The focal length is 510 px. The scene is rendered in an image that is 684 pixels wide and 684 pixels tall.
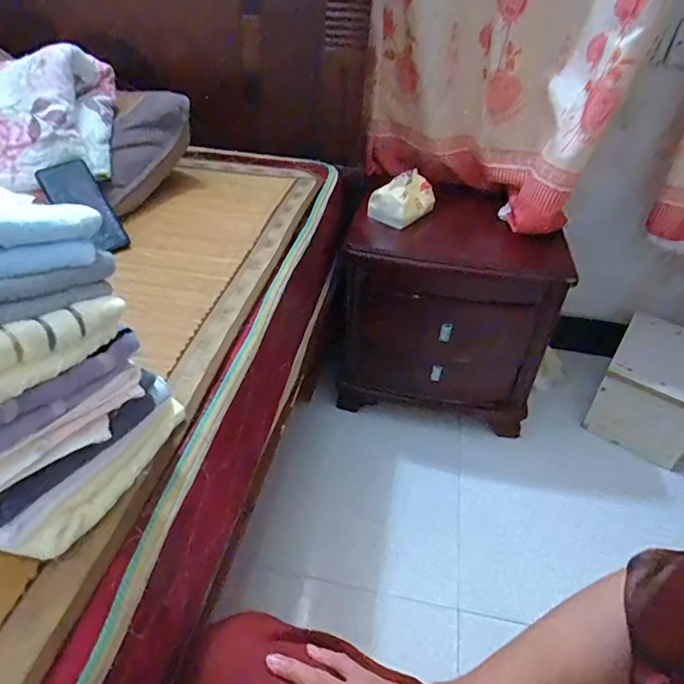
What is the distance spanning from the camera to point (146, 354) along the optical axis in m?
0.624

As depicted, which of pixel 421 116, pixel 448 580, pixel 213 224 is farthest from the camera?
pixel 421 116

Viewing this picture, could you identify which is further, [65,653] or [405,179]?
[405,179]

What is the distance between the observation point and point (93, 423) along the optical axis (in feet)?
1.410

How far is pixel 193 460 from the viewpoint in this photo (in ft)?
1.724

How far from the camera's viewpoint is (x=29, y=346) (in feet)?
1.167

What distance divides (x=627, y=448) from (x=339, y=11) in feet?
3.915

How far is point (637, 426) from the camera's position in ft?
4.035

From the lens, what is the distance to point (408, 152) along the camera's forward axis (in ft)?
3.971

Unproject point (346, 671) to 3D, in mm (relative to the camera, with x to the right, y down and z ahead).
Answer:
(4, 309, 493)

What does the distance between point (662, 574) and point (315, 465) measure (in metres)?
0.910

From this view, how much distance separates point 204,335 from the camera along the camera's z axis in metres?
0.662

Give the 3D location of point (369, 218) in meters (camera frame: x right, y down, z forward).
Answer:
(0.062, -0.277, 1.116)

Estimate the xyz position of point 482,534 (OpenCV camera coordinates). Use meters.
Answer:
(0.300, 0.408, 1.103)

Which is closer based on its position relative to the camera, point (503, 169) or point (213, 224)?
point (213, 224)

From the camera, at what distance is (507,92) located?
102.4 centimetres

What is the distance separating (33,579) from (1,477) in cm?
11.1

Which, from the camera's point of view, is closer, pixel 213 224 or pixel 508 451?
pixel 213 224

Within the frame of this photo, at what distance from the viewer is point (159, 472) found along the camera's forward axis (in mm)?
503

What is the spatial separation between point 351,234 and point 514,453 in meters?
0.692

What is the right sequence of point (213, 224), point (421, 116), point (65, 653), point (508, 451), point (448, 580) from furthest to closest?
point (508, 451)
point (421, 116)
point (448, 580)
point (213, 224)
point (65, 653)

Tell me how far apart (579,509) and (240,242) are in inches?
37.23

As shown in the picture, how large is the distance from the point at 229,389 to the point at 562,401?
1.007m
